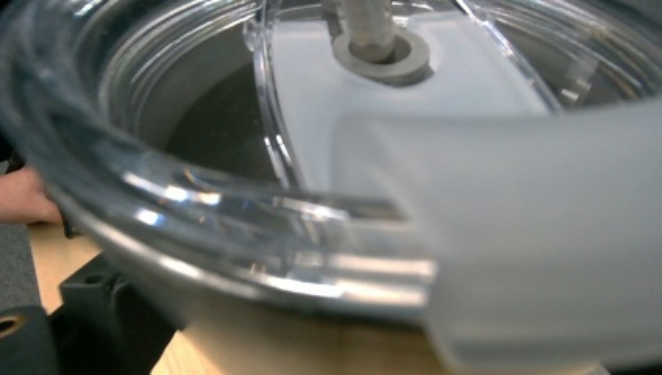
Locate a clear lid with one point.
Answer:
(234, 194)

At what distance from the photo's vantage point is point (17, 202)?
1.240 ft

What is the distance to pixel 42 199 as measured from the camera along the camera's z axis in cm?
38.1

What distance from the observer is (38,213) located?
385 mm

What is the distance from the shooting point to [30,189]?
37.9 cm

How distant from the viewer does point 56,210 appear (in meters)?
0.388

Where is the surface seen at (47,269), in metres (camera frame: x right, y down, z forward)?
(-0.324, 0.094, 0.386)

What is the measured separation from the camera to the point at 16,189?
14.86 inches

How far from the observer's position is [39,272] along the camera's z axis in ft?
1.257

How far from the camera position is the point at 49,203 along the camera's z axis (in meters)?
0.384
